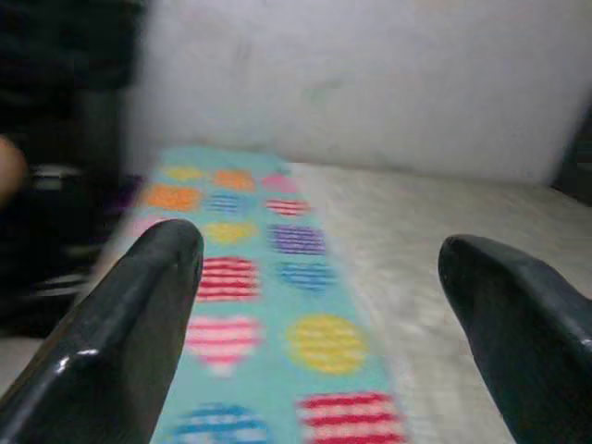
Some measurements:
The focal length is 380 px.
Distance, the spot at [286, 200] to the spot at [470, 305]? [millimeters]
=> Roughly 1011 millimeters.
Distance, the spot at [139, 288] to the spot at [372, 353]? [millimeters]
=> Roughly 606 millimeters.
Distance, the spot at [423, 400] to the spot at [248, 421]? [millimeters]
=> Roughly 262 millimeters.
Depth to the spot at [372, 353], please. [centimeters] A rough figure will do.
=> Looks like 62 centimeters.
